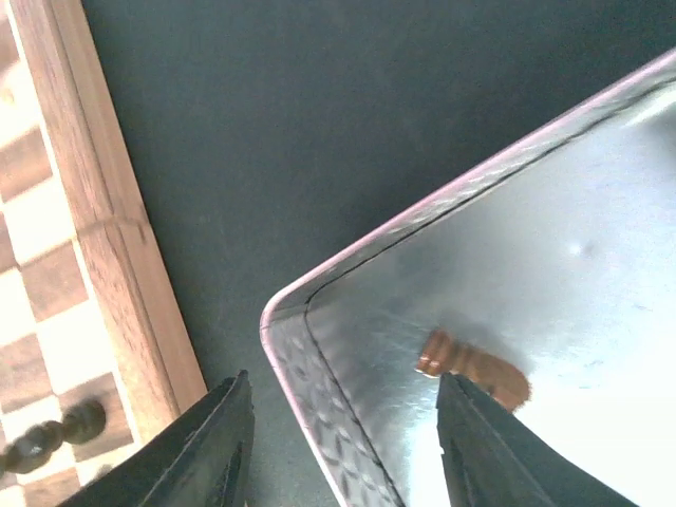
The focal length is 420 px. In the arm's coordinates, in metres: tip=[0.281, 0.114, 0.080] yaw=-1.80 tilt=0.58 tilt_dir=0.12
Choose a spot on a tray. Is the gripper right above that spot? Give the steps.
Tray: pixel (541, 256)
Spot straight below the gripper: (383, 354)
Error right in the picture ≈ 0.059 m
Error up in the picture ≈ 0.037 m
Picture right, in the arm's axes = (cos(yaw), sin(yaw)) = (cos(-1.80), sin(-1.80)) = (-0.227, -0.974)
Picture up, in the arm's axes = (-sin(yaw), cos(yaw)) = (0.974, -0.227)
Move = error right · picture right + error up · picture up = 0.059 · (-0.227, -0.974) + 0.037 · (0.974, -0.227) = (0.023, -0.066) m
Target = tip + move = (0.281, 0.114) + (0.023, -0.066) = (0.304, 0.048) m
Length of the move = √(0.023² + (-0.066)²) = 0.070 m
Lined up (within 0.02 m)? 0.070 ≥ 0.02, so no
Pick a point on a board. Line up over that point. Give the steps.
Board: pixel (92, 326)
Spot straight below the gripper: (383, 354)
Error right in the picture ≈ -0.117 m
Error up in the picture ≈ 0.011 m
Picture right, in the arm's axes = (cos(yaw), sin(yaw)) = (cos(-1.80), sin(-1.80)) = (-0.227, -0.974)
Picture up, in the arm's axes = (-sin(yaw), cos(yaw)) = (0.974, -0.227)
Move = error right · picture right + error up · picture up = -0.117 · (-0.227, -0.974) + 0.011 · (0.974, -0.227) = (0.037, 0.111) m
Target = tip + move = (0.281, 0.114) + (0.037, 0.111) = (0.318, 0.225) m
Length of the move = √(0.037² + 0.111²) = 0.117 m
Already lined up (within 0.02 m)? 0.117 ≥ 0.02, so no
